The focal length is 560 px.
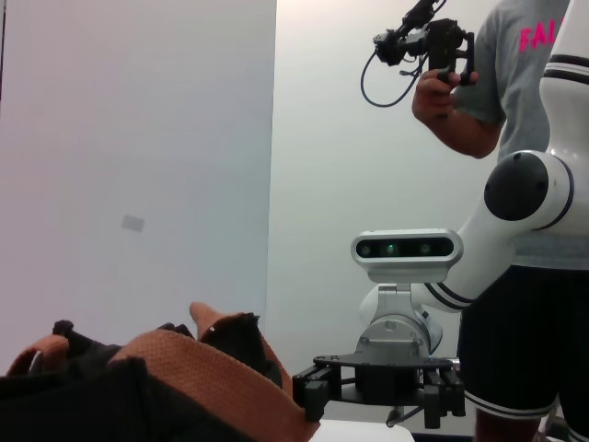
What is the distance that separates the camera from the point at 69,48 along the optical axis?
32.78 inches

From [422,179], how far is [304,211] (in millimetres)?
408

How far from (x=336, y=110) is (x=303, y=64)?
18.6cm

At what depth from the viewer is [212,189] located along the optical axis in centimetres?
84.1

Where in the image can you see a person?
(508, 81)

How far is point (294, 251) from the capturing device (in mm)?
1776

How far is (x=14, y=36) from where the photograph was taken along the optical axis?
824 millimetres

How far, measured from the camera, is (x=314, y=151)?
1819mm

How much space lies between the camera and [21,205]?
808 millimetres

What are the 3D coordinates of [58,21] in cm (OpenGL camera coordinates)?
(-33.8, 29.8, -83.4)

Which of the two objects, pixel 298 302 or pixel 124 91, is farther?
pixel 298 302

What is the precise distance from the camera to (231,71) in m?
0.861

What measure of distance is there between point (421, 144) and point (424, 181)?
0.415 feet

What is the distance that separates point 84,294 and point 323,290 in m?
1.044

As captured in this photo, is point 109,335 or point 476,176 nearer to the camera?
point 109,335

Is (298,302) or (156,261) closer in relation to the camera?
(156,261)

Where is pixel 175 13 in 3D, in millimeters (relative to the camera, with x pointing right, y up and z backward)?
(-171, 319, -857)

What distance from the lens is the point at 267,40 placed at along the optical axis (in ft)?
2.862
